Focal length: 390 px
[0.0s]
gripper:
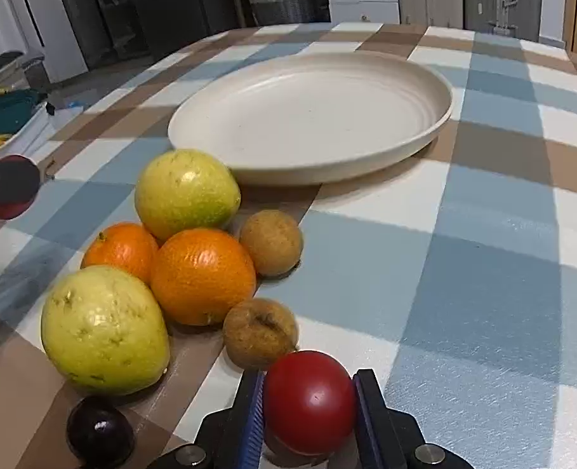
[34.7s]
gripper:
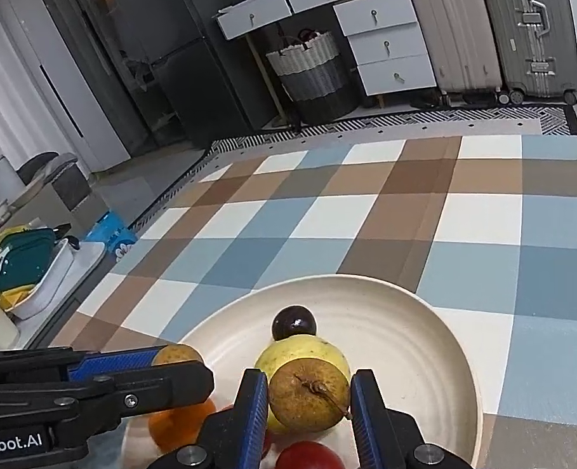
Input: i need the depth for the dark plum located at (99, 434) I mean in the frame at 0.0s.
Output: The camera is 10.9 centimeters from the dark plum located at (99, 434).
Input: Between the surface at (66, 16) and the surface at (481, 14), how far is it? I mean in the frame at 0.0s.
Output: Around 282.7 centimeters, point to point.
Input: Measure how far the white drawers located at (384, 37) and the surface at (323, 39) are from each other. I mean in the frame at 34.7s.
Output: It's about 32.3 centimeters.
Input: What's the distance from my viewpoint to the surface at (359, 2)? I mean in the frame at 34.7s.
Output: 145.7 centimeters or so.
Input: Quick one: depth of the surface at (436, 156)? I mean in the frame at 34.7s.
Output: The camera is 37.2 centimeters from the surface at (436, 156).
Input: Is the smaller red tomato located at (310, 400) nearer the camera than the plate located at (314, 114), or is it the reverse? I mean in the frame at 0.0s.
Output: The smaller red tomato is nearer.
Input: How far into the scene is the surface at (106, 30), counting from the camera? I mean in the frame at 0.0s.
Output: About 241.3 centimeters from the camera.
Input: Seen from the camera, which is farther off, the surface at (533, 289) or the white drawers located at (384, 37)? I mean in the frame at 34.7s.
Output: The white drawers located at (384, 37), it's more distant.
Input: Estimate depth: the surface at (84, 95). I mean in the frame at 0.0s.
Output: I'd estimate 240.1 centimeters.
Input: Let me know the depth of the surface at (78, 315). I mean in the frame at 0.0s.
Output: The camera is 11.5 centimeters from the surface at (78, 315).
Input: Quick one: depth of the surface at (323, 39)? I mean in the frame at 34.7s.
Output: It's 171.5 centimeters away.
